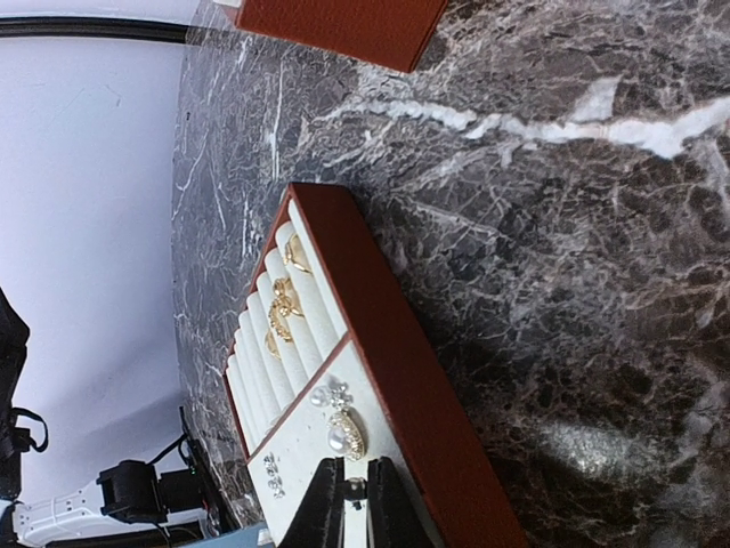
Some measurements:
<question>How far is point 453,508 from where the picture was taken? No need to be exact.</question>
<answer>I'd estimate 8 centimetres.</answer>
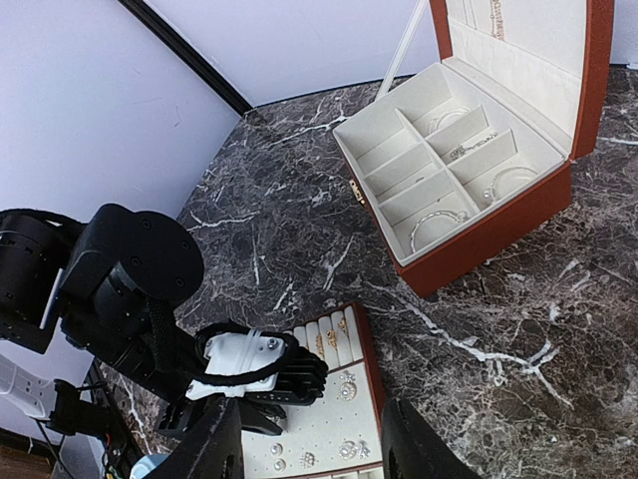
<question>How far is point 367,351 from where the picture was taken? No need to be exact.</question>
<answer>I'd estimate 29 centimetres.</answer>
